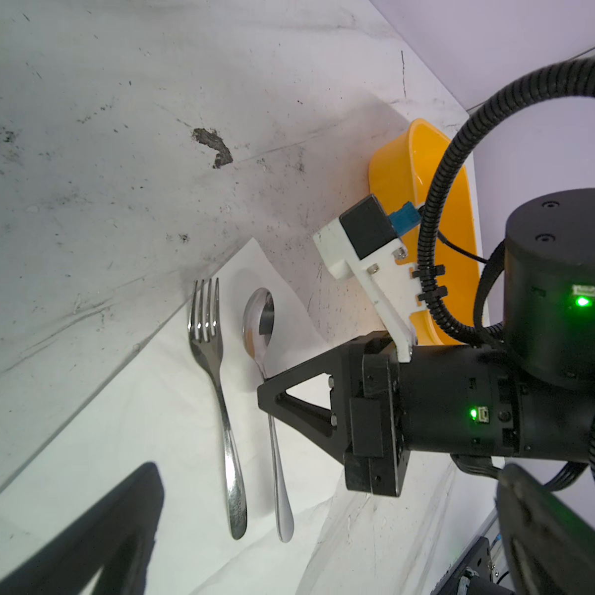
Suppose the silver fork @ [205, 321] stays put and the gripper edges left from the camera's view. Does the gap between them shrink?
yes
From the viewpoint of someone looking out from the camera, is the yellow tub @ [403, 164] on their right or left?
right
